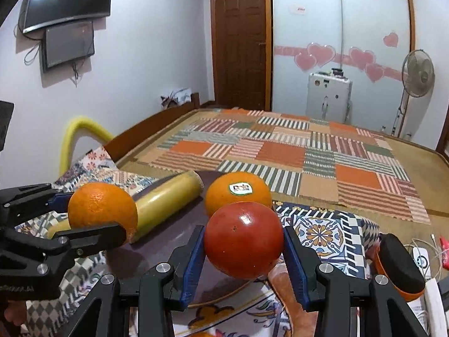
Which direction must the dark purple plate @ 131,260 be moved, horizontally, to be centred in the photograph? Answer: right
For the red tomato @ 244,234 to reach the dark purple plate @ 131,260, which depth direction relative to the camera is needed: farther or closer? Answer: farther
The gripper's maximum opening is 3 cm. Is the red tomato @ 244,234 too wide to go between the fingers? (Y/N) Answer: Y.
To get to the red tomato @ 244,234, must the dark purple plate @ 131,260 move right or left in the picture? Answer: right
